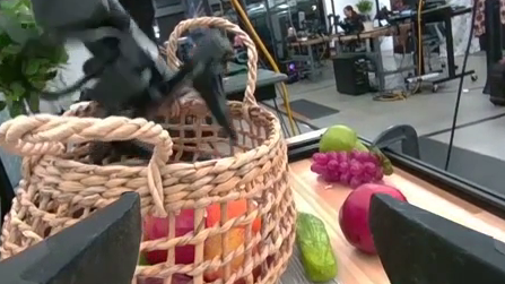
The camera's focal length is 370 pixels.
Would a 1 centimeter slot accommodate the small cucumber at pixel (313, 238) widthwise?
no

Not the pixel distance, the real one: how far is the red apple at pixel (356, 205) from the small cucumber at pixel (313, 238)? Answer in a sentence.
The small cucumber at pixel (313, 238) lies at a distance from the red apple at pixel (356, 205) of about 6.3 centimeters.

camera to the red apple at pixel (356, 205) distance pls
Answer in a sentence.
In this image, the depth of the red apple at pixel (356, 205) is roughly 41.9 centimeters.

How far back from the lens is the small cucumber at pixel (313, 238)? Answer in a sentence.
The small cucumber at pixel (313, 238) is at a depth of 41.5 centimeters.

